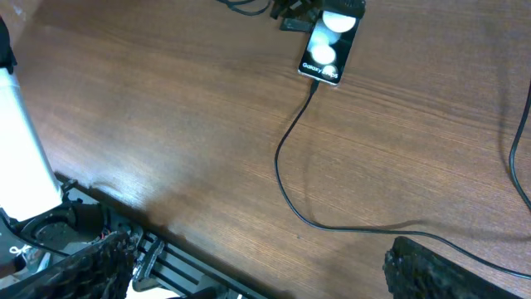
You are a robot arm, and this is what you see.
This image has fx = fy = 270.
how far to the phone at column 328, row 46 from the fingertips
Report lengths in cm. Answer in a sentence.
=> The distance separating the phone at column 328, row 46 from the fingertips is 43.6 centimeters.
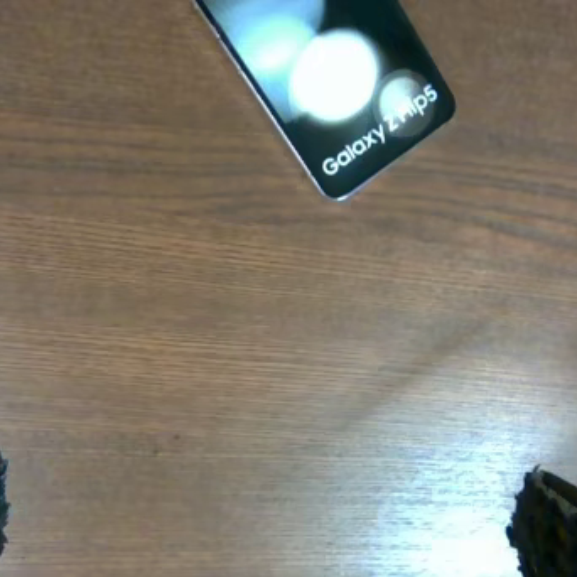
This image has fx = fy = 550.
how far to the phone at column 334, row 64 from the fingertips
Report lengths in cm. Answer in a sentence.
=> The distance separating the phone at column 334, row 64 from the fingertips is 19.0 centimeters.
